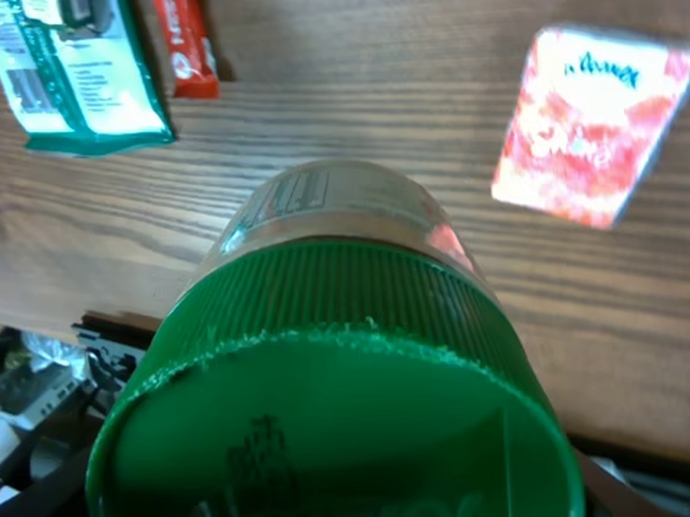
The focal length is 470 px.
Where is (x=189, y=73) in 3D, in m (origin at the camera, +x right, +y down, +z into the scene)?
(-0.089, -0.106, 0.263)

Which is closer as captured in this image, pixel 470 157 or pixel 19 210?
pixel 470 157

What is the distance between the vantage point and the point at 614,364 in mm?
271

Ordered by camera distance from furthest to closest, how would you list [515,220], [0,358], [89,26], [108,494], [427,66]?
1. [0,358]
2. [89,26]
3. [515,220]
4. [427,66]
5. [108,494]

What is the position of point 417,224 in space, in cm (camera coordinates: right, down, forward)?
(1.3, -0.6, 8.3)

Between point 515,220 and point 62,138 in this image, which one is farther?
point 62,138

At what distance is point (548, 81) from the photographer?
7.28 inches

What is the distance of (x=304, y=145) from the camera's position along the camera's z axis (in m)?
0.27

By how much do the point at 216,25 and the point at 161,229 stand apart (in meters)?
0.17

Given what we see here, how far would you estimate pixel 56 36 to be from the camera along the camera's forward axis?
28.2 cm

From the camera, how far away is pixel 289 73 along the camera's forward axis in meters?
0.25

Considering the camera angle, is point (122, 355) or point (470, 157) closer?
point (470, 157)

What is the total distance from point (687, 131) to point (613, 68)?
0.05m

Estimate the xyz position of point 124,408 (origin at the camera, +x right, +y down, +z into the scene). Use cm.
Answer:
(-3.0, 2.1, 6.3)

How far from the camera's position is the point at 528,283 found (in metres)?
0.26

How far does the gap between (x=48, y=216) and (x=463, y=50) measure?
393 mm

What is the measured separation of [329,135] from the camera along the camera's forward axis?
10.39 inches

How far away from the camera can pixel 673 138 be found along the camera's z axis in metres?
0.20

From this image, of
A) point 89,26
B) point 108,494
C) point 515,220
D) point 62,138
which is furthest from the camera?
point 62,138

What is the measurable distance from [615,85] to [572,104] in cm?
1.5

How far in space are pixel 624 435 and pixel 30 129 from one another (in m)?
0.46

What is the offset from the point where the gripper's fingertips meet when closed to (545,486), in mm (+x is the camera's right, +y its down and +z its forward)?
(35, 1, -21)

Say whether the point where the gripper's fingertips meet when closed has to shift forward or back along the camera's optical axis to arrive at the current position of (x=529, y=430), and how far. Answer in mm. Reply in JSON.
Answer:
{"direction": "back", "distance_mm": 23}

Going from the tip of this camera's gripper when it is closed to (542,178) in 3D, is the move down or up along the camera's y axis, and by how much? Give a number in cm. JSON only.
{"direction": "up", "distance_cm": 6.9}

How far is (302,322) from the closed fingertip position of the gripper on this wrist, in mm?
49

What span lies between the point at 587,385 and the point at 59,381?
236.6 cm

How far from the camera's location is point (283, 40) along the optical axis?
245mm
